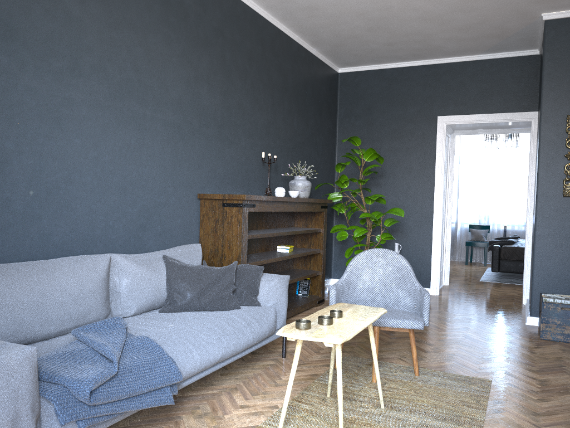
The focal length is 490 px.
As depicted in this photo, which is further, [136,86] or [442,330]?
[442,330]

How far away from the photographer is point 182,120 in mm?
3806

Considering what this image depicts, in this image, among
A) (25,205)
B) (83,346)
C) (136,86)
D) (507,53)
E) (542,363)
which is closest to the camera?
(83,346)

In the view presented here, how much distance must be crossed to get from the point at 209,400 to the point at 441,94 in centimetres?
499

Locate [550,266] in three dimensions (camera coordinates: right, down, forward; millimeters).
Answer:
(2561, 426, 4765)

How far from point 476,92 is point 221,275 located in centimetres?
447

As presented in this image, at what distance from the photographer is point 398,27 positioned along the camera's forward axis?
204 inches

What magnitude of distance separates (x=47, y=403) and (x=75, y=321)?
0.72 meters

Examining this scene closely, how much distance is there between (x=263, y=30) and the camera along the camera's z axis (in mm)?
4882

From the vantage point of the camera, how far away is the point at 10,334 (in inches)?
85.3

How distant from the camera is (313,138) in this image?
6161mm

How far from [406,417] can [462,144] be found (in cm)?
887

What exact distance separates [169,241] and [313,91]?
10.4ft

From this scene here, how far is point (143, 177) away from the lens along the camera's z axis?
136 inches

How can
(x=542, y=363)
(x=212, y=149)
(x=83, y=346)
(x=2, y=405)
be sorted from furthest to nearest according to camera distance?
(x=212, y=149)
(x=542, y=363)
(x=83, y=346)
(x=2, y=405)

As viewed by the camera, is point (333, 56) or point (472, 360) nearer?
point (472, 360)

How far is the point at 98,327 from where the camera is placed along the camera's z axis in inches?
90.2

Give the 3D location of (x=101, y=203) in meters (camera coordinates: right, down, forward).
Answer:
(-1.16, -0.11, 3.12)

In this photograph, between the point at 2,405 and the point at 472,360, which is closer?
the point at 2,405

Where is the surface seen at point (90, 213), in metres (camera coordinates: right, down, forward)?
(-1.20, -0.05, 3.04)

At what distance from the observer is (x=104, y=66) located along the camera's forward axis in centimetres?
309

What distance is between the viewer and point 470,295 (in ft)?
20.9

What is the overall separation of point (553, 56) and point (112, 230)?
4.31 meters
